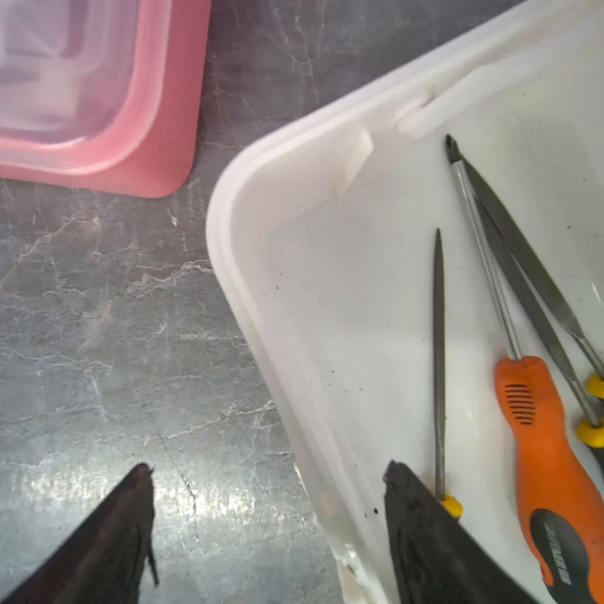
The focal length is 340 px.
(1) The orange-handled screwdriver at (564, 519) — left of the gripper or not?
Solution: No.
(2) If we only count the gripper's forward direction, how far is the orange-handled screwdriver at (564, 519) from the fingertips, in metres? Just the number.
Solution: 0.024
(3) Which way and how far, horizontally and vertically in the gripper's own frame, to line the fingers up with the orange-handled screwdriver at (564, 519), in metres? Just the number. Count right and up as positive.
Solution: 0.121, -0.049
